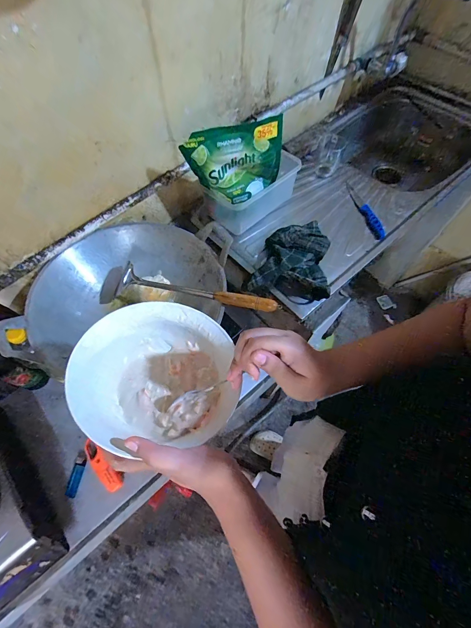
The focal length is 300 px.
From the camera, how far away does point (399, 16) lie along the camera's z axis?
886mm

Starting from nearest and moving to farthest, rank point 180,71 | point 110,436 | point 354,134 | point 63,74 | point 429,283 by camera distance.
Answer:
1. point 110,436
2. point 63,74
3. point 180,71
4. point 354,134
5. point 429,283

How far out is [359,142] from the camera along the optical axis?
1099 millimetres

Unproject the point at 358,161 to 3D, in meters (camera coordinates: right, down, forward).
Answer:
(0.450, -0.557, 1.137)

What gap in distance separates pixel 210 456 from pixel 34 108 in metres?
0.58

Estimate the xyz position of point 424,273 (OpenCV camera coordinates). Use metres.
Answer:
(0.911, -0.193, 1.494)

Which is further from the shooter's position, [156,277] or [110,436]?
[156,277]

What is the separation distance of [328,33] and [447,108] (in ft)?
1.87

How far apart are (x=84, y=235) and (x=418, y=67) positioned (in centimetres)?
129.5

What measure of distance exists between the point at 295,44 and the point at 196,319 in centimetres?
74.0

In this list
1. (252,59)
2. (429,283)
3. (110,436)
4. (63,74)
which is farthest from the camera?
(429,283)

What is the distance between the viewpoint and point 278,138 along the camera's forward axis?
609 millimetres

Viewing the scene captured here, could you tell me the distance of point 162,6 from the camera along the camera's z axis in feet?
1.61

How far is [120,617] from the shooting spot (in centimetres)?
95.1

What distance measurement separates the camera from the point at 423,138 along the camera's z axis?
3.663 feet

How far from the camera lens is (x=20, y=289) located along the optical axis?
644 mm

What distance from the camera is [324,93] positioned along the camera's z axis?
90.8cm

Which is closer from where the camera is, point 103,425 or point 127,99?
point 103,425

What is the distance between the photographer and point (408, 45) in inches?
40.71

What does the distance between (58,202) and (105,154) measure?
13.1 cm

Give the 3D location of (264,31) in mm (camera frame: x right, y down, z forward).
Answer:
(60, -603, 663)

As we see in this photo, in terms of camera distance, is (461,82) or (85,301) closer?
(85,301)

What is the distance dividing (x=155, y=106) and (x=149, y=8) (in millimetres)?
135
